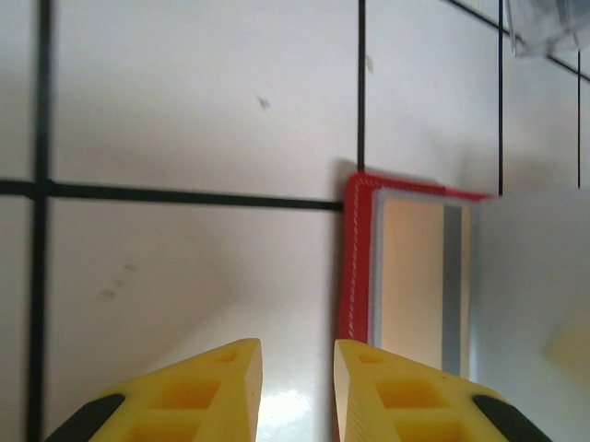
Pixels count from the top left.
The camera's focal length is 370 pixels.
[request] Determine the lateral and vertical displacement of the end effector required to align it with the card holder near 354,259 in the gripper's frame.
[reply] Right by 2.0 centimetres, up by 0.4 centimetres
[request] Estimate how far from the lens the pale orange card near 411,276 is.
A) 63.5 centimetres B) 30.2 centimetres C) 6.8 centimetres D) 14.3 centimetres
[reply] D) 14.3 centimetres
[request] With 8 centimetres more along my pointing direction, would I still be short of the card holder near 354,259?
A) No B) Yes
[reply] A) No
[request] The pale orange card near 411,276: left or right of the hand?
A) right B) left
[reply] A) right
